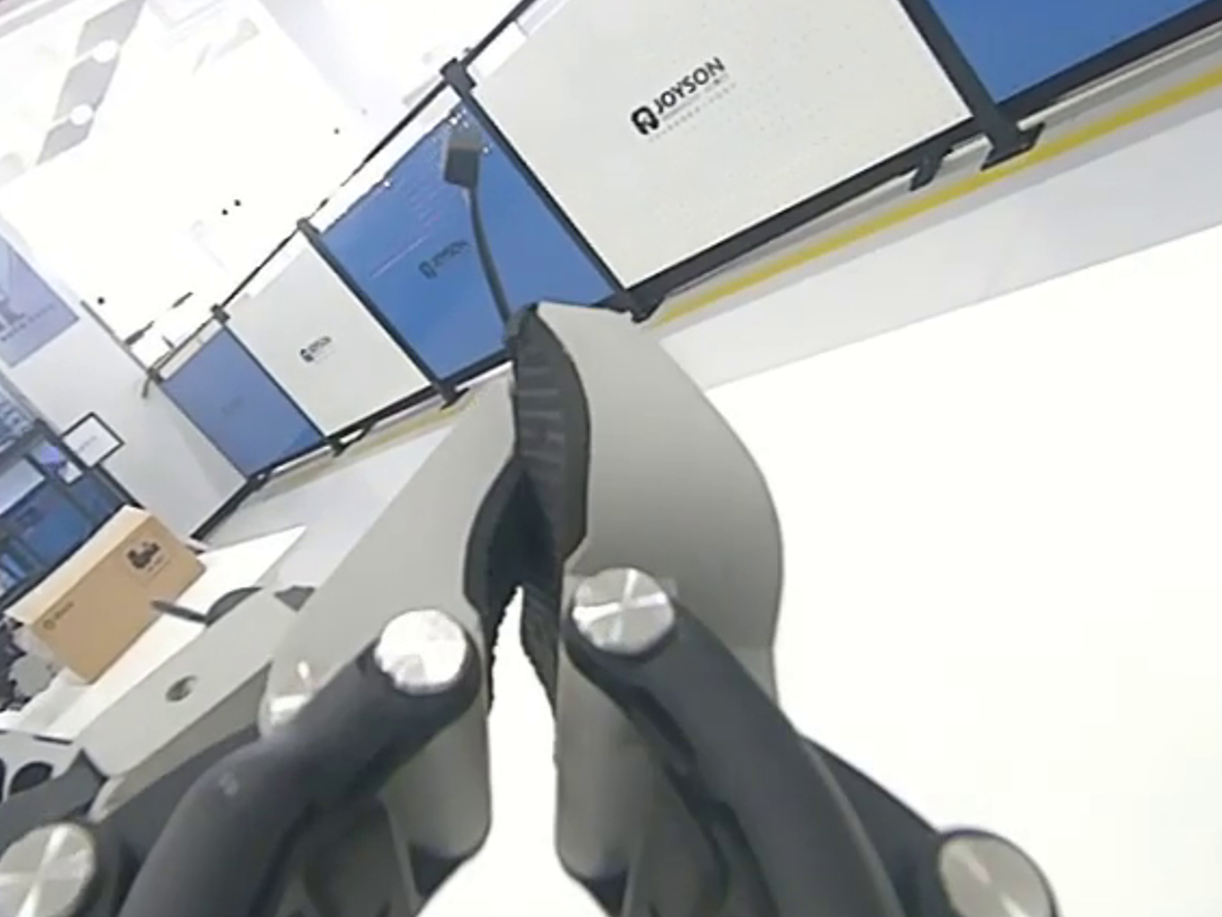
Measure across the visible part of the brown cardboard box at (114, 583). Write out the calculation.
True size ≈ 27.1 cm
Edge pixels: (45, 653), (169, 529)
Apparent size = √((169 − 45)² + (653 − 529)²) = 175 px
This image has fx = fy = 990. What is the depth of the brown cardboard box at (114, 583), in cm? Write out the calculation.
Distance = focal length × true size / apparent size = 990 × 27.1 / 175 = 153.3 cm
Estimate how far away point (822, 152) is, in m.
2.513
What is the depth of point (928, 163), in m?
2.377
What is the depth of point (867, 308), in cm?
209.9
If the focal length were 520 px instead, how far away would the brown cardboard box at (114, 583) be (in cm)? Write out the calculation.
Distance = focal length × true size / apparent size = 520 × 27.1 / 175 = 80.5 cm
